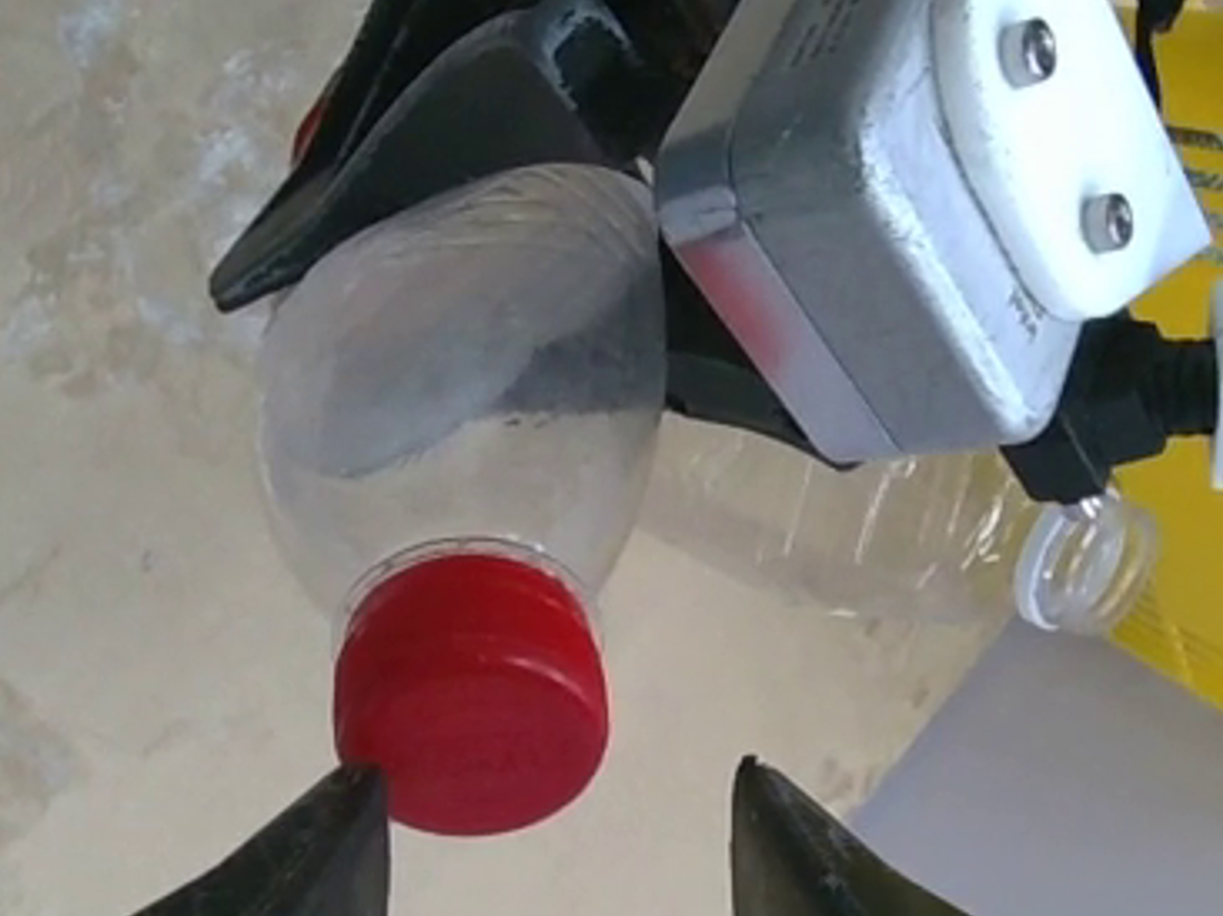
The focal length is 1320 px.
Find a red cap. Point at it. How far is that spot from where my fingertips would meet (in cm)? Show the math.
Where the fingertips would meet: at (555, 794), depth: about 14.9 cm
Red cap: at (469, 683), depth: about 14.1 cm
Ahead = object depth - fingertip depth = 14.1 - 14.9 = -0.8 cm
Right of the fingertips: about -0.9 cm
Down from the fingertips: about -1.3 cm
Straight-line distance = sqrt(ahead^2 + right^2 + down^2) = sqrt((-0.8)^2 + (-0.9)^2 + (-1.3)^2) = 1.8 cm
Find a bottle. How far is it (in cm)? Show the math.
Position in the image: (462, 372)
Edges: (268, 501), (639, 501)
Size in the image = 639 - 268 = 371 px
True size: about 5.3 cm
Depth = focal length * true size / size in the image = 1320 * 5.3 / 371 = 18.9 cm
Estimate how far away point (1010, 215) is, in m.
0.119
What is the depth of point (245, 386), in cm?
42.6
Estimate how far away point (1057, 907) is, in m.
0.677
